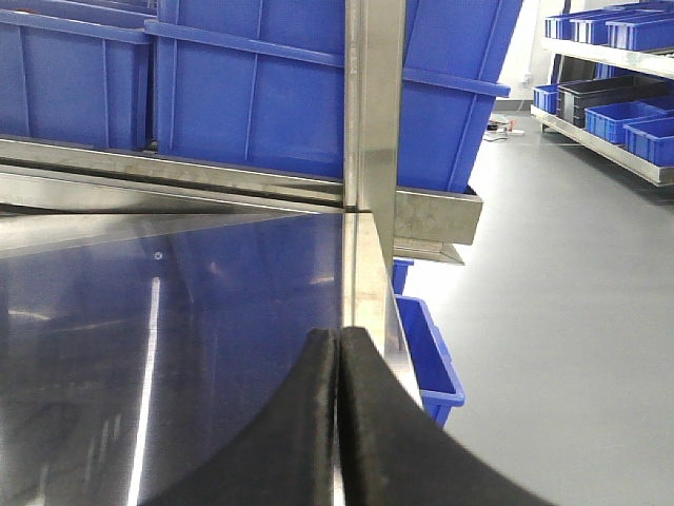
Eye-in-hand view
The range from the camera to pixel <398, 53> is 0.587 m.
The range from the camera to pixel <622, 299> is 1.963 m.
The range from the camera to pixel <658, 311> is 1.895 m.
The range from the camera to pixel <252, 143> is 0.722 m.
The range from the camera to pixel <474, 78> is 0.699 m.
